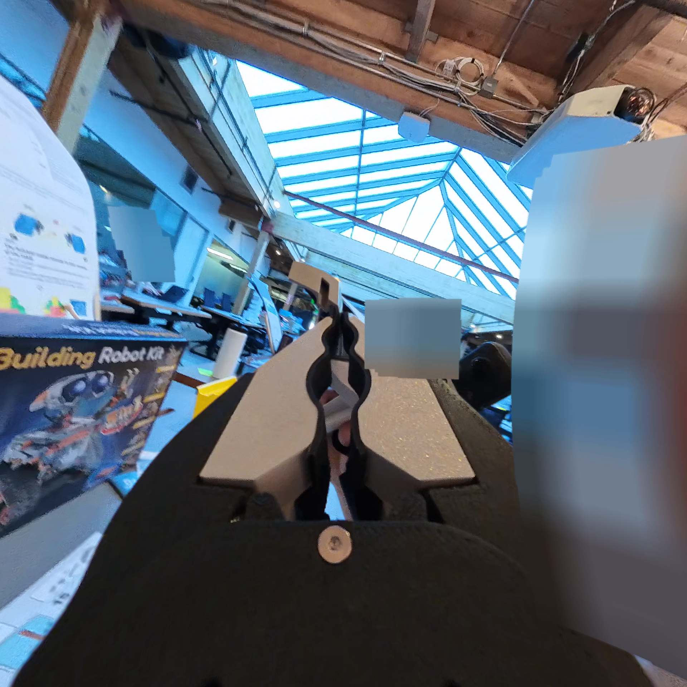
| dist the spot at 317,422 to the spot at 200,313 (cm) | 350 |
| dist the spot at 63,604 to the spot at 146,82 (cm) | 601 |
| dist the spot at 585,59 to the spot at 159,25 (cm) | 329 |
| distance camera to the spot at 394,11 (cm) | 219 |
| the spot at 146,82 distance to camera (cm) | 406 |
